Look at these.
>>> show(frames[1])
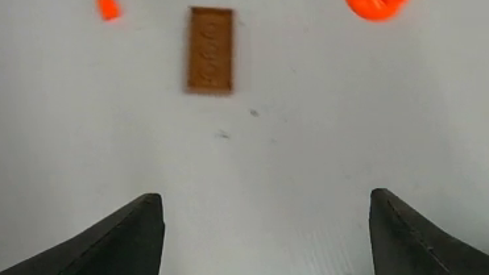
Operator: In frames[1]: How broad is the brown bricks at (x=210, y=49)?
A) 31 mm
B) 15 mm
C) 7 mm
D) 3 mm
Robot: A
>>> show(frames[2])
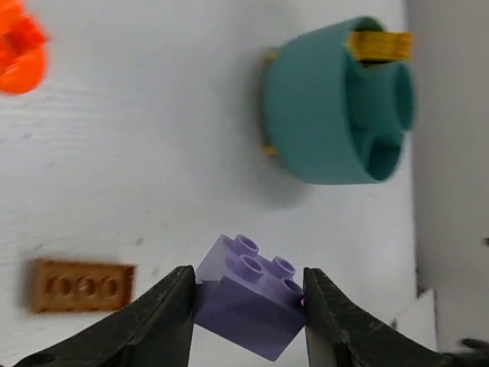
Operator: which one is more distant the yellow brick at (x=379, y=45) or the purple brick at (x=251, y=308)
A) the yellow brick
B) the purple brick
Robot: A
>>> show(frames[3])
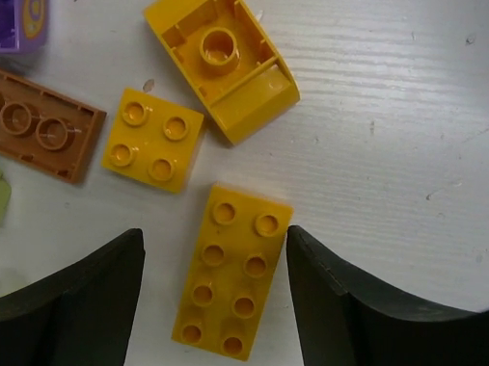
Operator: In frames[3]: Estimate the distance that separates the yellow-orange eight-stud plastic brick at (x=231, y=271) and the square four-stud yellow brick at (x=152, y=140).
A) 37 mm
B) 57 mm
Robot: B
